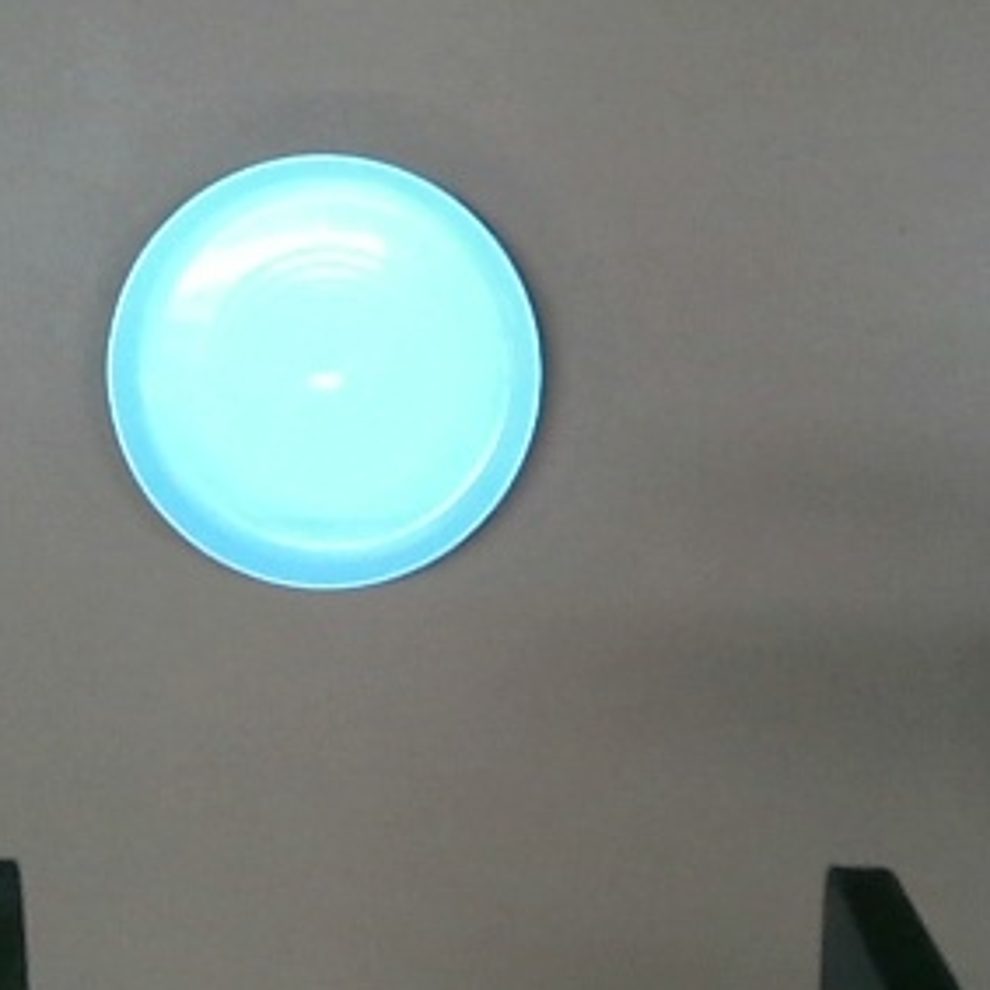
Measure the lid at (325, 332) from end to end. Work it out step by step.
Physical span ≈ 18.5 cm
Edges: (325, 155), (325, 585)
Span in the image = 585 - 155 = 430 px
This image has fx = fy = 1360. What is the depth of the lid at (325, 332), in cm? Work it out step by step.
Depth = focal length * physical span / span in the image = 1360 * 18.5 / 430 = 58.5 cm
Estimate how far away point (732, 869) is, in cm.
61.3
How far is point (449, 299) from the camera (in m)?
0.587
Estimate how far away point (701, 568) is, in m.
0.603
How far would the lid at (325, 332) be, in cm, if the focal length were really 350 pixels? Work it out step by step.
Depth = focal length * physical span / span in the image = 350 * 18.5 / 430 = 15.1 cm
